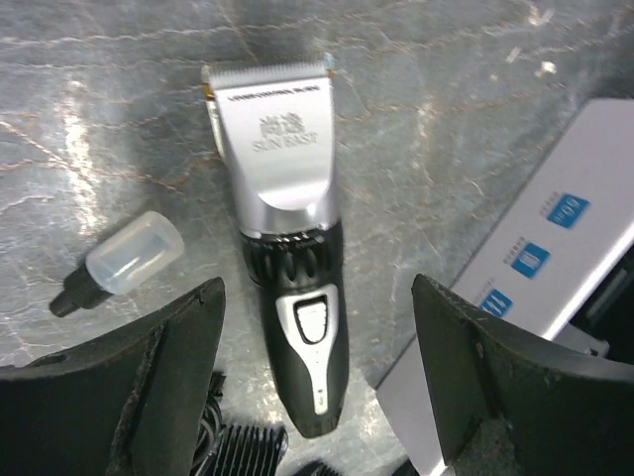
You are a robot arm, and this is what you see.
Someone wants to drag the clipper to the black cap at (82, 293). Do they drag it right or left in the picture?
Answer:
left
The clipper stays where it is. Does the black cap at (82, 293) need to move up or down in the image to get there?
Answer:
up
